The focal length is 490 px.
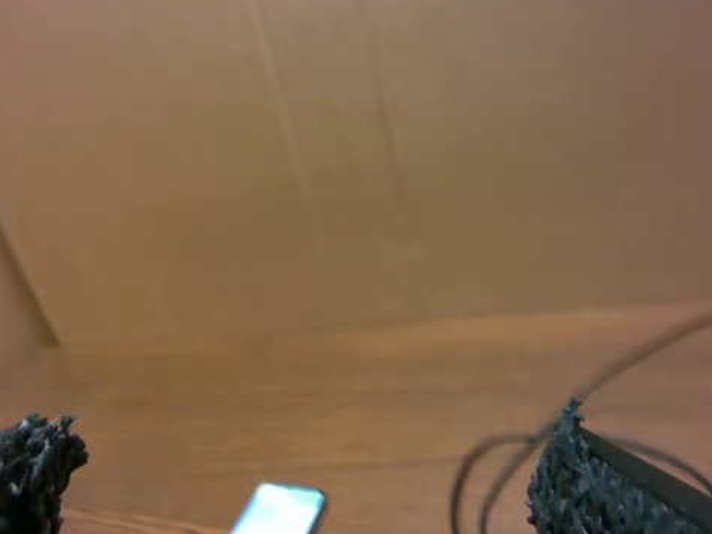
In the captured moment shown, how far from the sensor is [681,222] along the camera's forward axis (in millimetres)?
593

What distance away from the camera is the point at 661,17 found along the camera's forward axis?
20.56 inches

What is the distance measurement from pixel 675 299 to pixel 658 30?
0.307 m

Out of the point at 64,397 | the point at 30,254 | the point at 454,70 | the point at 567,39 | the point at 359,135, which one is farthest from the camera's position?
the point at 30,254

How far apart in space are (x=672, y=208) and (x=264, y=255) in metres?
0.539

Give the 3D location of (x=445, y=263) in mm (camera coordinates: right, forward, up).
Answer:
(122, 695, 5)

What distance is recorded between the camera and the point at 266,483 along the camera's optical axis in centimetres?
50.4

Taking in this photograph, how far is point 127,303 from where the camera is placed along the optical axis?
2.991 feet

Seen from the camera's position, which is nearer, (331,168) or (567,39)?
(567,39)

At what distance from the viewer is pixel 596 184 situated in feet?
1.977

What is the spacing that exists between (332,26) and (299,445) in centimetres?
50.9

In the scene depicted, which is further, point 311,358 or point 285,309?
point 285,309

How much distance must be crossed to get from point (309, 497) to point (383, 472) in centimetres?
7.5

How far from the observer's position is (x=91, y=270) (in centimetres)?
90.5

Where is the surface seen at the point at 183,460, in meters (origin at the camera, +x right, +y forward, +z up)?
(-0.207, 0.567, -0.232)

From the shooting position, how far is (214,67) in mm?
675

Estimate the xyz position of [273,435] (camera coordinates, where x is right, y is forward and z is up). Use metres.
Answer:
(-0.099, 0.574, -0.200)

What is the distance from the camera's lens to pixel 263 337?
0.816 meters

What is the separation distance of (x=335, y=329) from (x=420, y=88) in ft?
1.248

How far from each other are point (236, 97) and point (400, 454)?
518mm

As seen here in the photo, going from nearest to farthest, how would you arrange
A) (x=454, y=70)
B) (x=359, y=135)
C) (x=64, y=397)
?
(x=454, y=70), (x=359, y=135), (x=64, y=397)

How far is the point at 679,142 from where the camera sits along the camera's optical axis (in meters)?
0.562

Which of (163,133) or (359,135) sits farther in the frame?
(163,133)
